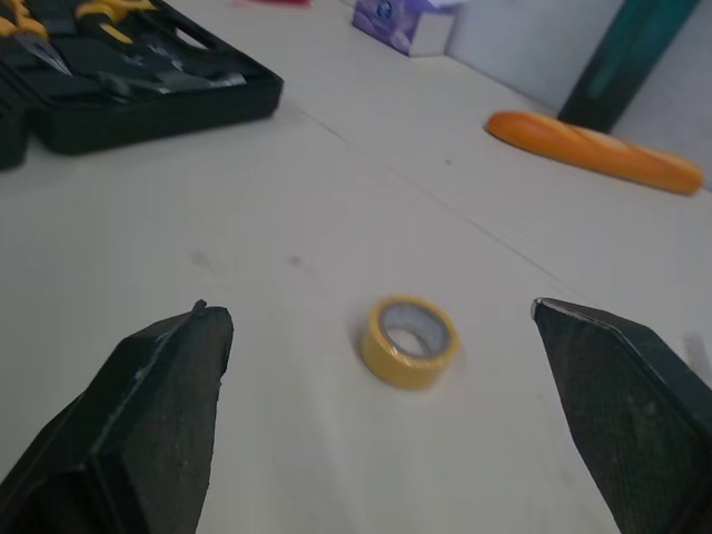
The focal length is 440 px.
- From where the camera stands, is point column 191, row 316 or point column 172, row 28 closer?
- Closer: point column 191, row 316
- How far does point column 215, row 257 sit from point column 464, row 216? Measure in cm.
- 18.6cm or so.
- Give me the depth of point column 561, row 147. Measure in cm.
- 46.4cm, roughly.
- Distance of point column 191, row 316 relative to point column 172, row 28? Measure in cm.
- Looks like 40.5cm.
- how far away is point column 494, row 141 from the camera in this shot
Measure in cm.
- 45.2cm or so.
- When you look at this photo, can you tell me which of the two, point column 215, row 257 or point column 464, row 216, is positioned farther away from the camera that took it?
- Point column 464, row 216 is further away.
- What depth would a depth sensor at the camera report for point column 422, row 220? Measure in cm.
- I'd say 30.6cm.
